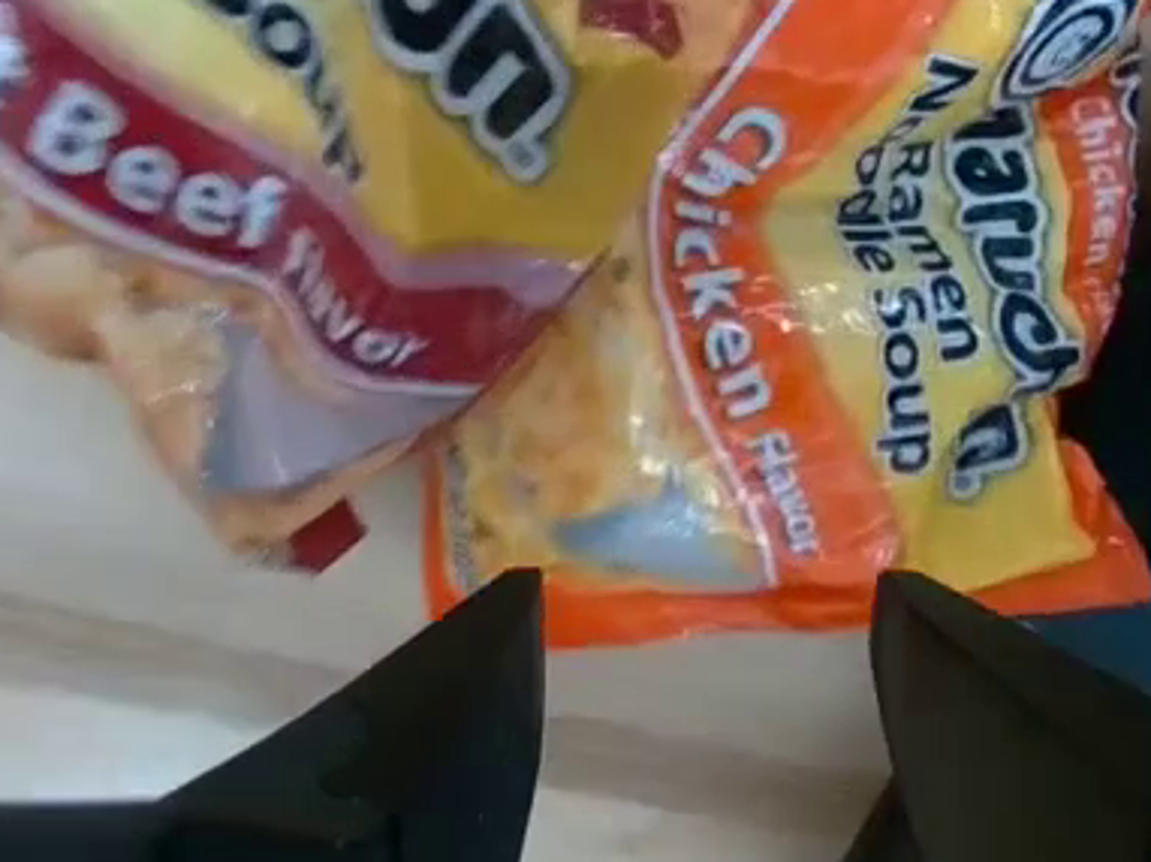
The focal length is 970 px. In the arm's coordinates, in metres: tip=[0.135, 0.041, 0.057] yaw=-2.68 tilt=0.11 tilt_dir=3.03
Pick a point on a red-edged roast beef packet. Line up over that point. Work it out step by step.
Red-edged roast beef packet: pixel (164, 170)
Going straight down, the gripper lands at: (670, 476)
Offset right in the image ~ -0.059 m
Offset up in the image ~ 0.046 m
Image right, in the arm's axes = (cos(yaw), sin(yaw)) = (cos(-2.68), sin(-2.68)) = (-0.895, -0.445)
Image up, in the arm's axes = (-sin(yaw), cos(yaw)) = (0.445, -0.895)
Move = offset right * image right + offset up * image up = -0.059 * (-0.895, -0.445) + 0.046 * (0.445, -0.895) = (0.073, -0.015) m
New position = tip + move = (0.135, 0.041) + (0.073, -0.015) = (0.208, 0.026) m
Length of the move = sqrt(0.073**2 + (-0.015)**2) = 0.075 m
Lined up to begin with (within 0.02 m)? 0.075 >= 0.02, so no
